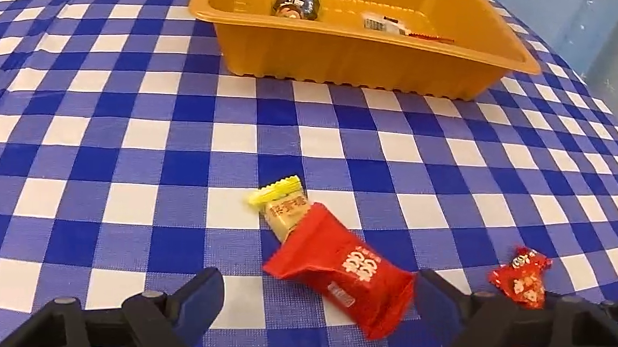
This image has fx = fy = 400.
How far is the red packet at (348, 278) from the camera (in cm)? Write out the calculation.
True span: about 6.5 cm
Opposite edges: (288, 233), (402, 319)
Span in the image = sqrt((402 - 288)^2 + (319 - 233)^2) = 143 px
Depth = focal length * true span / span in the image = 400 * 6.5 / 143 = 18.2 cm
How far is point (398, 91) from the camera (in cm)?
32.3
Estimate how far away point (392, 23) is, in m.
0.355
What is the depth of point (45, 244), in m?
0.168
